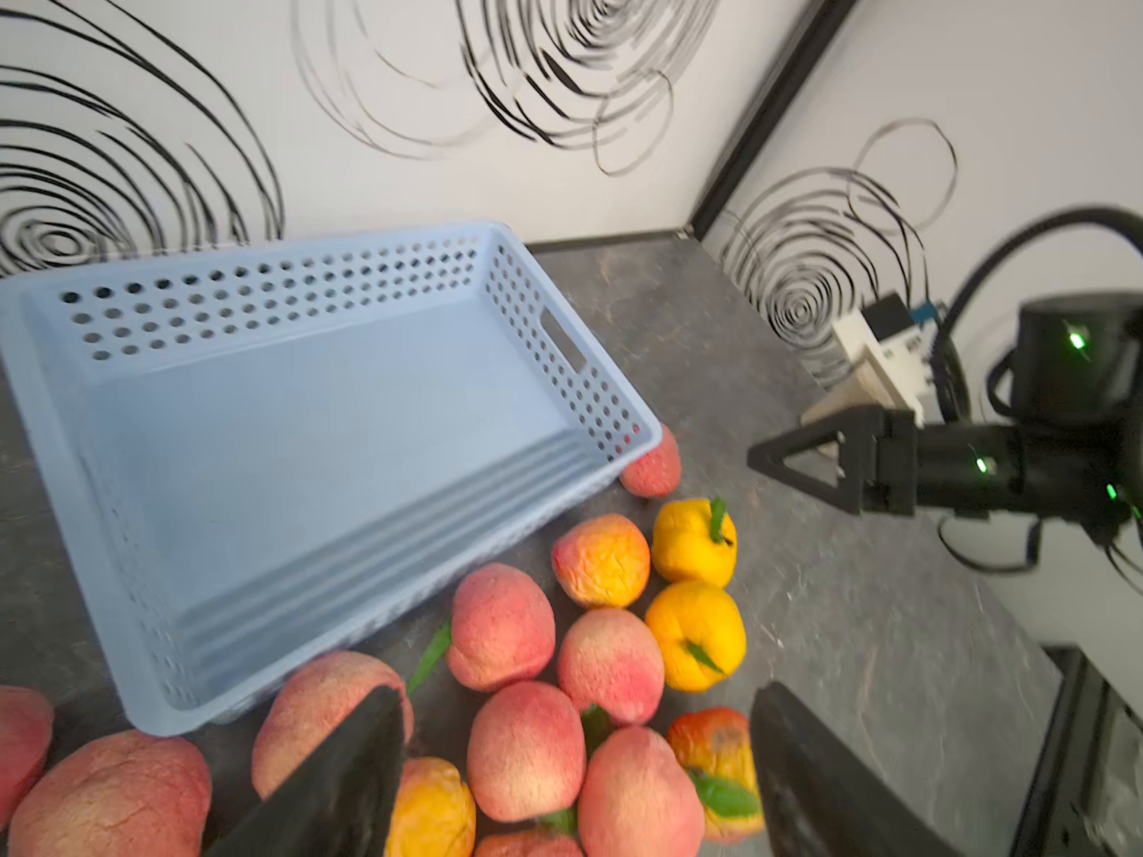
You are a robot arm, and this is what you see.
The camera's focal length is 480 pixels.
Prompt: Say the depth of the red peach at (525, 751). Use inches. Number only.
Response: 9.8

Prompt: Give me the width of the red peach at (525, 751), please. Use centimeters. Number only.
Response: 6.3

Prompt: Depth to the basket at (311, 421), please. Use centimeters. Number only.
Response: 36.4

